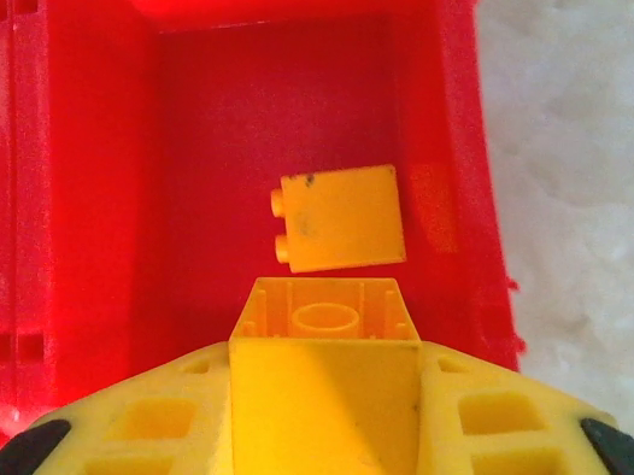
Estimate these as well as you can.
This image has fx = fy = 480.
A helper must lay a rope straight from the camera to one object. Which requires the shortest rope, the yellow block at <326, 349> or the yellow lego at <341, 216>? Return JSON. -> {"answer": "the yellow block"}
Reading the photo as a north-up map, which of the yellow block at <326, 349> or the yellow lego at <341, 216> would you reach first when walking in from its southern edge? Return JSON. -> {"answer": "the yellow block"}
